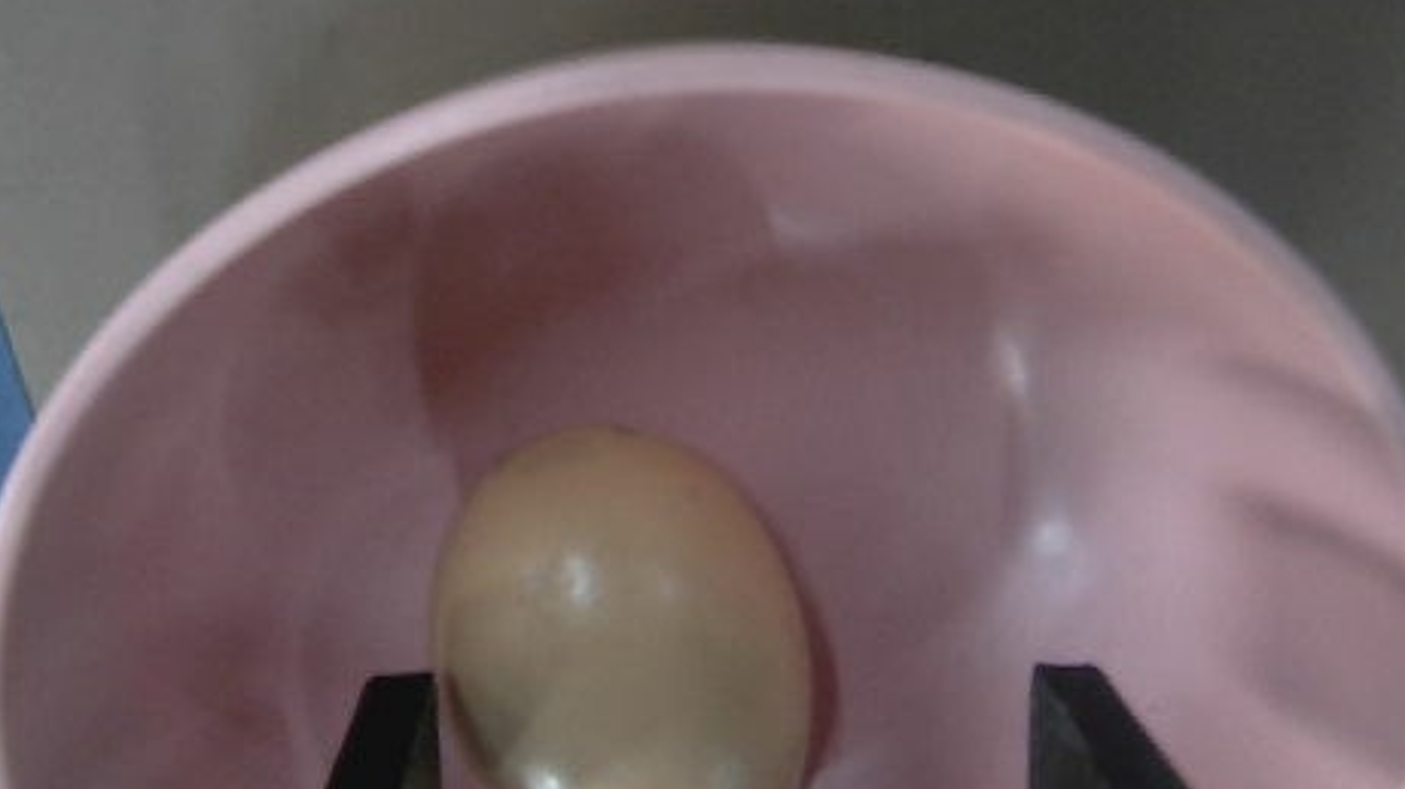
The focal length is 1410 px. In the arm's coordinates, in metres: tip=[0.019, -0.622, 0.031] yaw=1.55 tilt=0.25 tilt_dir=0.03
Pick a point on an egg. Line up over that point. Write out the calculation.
Egg: pixel (623, 659)
Where the gripper would land: (726, 739)
Error right in the image ~ -0.012 m
Error up in the image ~ 0.016 m
Image right, in the arm's axes = (cos(yaw), sin(yaw)) = (cos(1.55), sin(1.55)) = (0.021, 1.000)
Image up, in the arm's axes = (-sin(yaw), cos(yaw)) = (-1.000, 0.021)
Move = error right * image right + error up * image up = -0.012 * (0.021, 1.000) + 0.016 * (-1.000, 0.021) = (-0.016, -0.012) m
Goal = tip + move = (0.019, -0.622) + (-0.016, -0.012) = (0.003, -0.634) m
Length of the move = sqrt((-0.016)**2 + (-0.012)**2) = 0.02000 m
Lined up to begin with (within 0.02 m)? 0.02000 >= 0.02, so no
